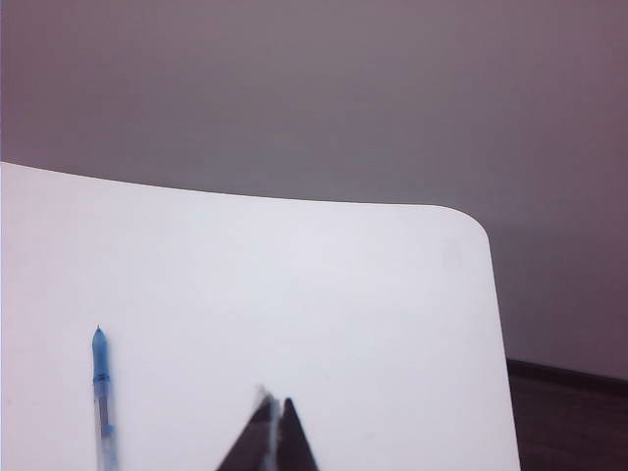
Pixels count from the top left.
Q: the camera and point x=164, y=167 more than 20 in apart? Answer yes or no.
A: Yes
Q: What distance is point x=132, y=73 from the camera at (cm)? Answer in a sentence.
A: Point x=132, y=73 appears at a camera distance of 79.9 cm.
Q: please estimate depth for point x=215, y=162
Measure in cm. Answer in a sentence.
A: The distance between the lens and point x=215, y=162 is 88.4 cm.
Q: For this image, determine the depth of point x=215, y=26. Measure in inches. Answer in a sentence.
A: The estimated depth of point x=215, y=26 from the camera is 28.0 in.
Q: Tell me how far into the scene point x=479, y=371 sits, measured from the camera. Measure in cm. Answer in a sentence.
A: In camera coordinates, point x=479, y=371 has a depth of 31.9 cm.
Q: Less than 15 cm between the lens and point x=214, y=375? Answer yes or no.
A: No
